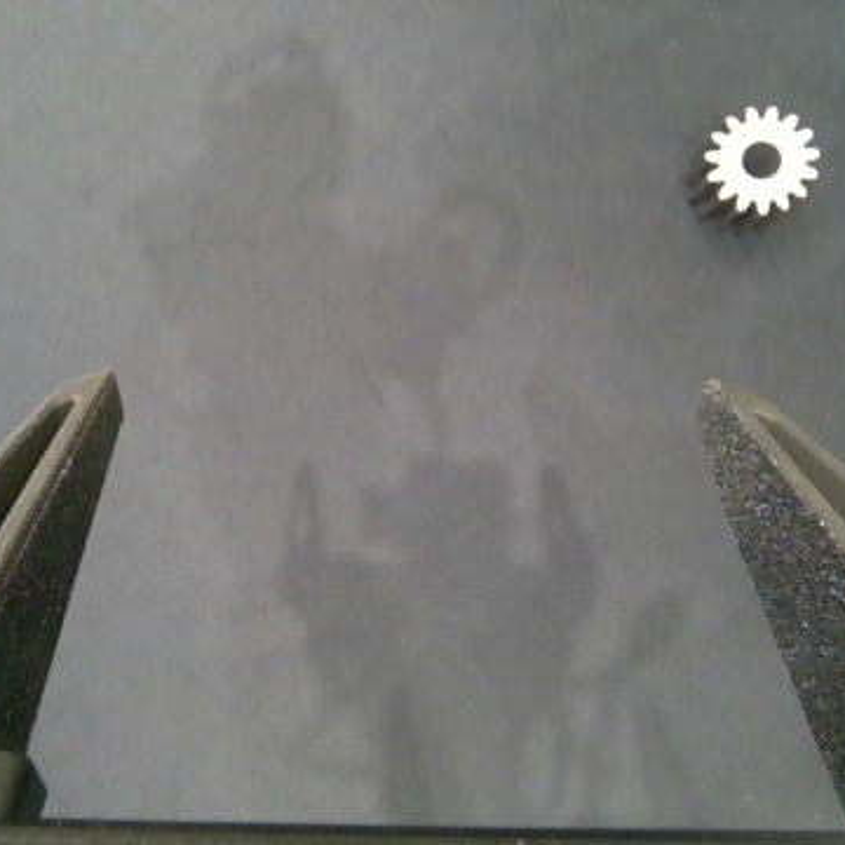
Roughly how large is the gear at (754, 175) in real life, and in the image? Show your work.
Actual span ≈ 4.2 cm
Edges: (733, 221), (782, 117)
Span in the image = √((782 - 733)² + (221 - 117)²) = 115 px
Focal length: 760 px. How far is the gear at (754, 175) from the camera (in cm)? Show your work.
Distance from the camera = focal length × actual span / span in the image = 760 × 4.2 / 115 = 27.8 cm
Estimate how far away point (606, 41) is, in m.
0.321
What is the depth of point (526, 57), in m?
0.324
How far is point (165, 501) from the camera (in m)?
0.339
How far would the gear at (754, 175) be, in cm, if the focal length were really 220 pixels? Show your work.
Distance from the camera = focal length × actual span / span in the image = 220 × 4.2 / 115 = 8.0 cm
